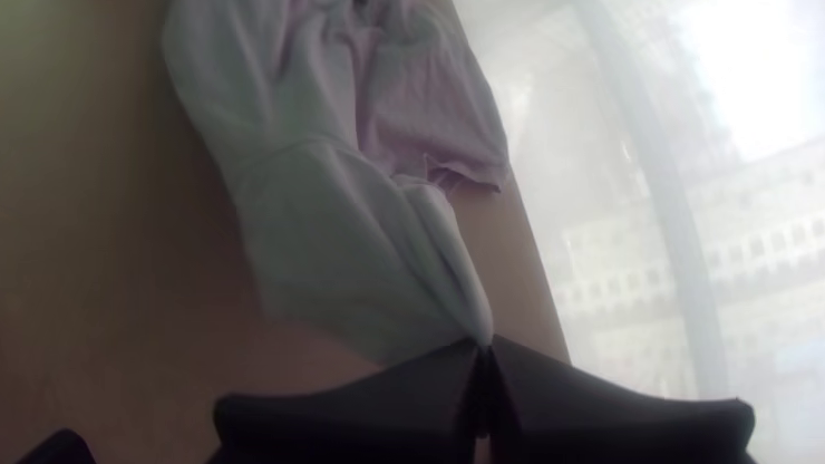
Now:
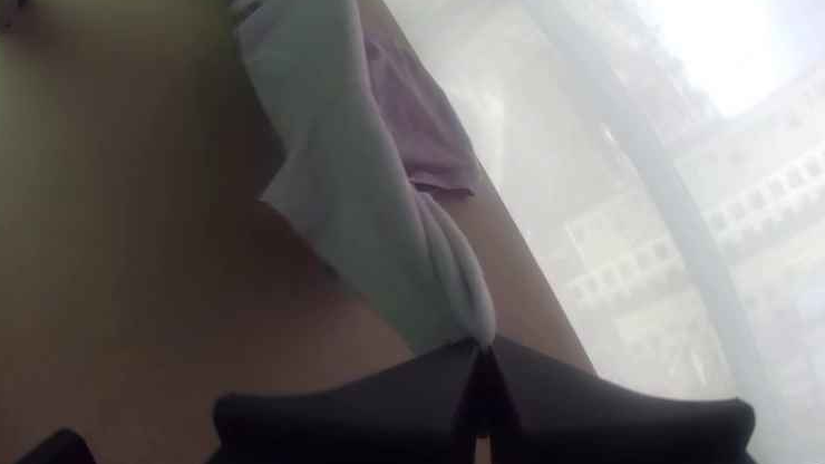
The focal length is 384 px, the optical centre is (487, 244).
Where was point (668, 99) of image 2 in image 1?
[692, 132]
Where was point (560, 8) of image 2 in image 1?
[606, 21]
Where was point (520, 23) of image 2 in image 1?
[564, 27]
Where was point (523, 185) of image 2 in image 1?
[535, 184]
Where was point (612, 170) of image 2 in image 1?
[624, 188]
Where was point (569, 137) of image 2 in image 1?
[589, 148]
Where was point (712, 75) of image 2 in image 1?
[740, 118]
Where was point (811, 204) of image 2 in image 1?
[807, 262]
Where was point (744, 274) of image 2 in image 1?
[729, 315]
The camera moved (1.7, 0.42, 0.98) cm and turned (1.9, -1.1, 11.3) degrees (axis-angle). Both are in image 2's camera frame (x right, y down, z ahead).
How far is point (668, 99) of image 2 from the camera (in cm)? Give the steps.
Match in image 1: (692, 132)
Lens distortion: too large to triangulate
Depth ~ 57.8 cm
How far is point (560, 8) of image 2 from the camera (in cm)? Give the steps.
Match in image 1: (606, 21)
Lens distortion: too large to triangulate
Depth ~ 64.1 cm
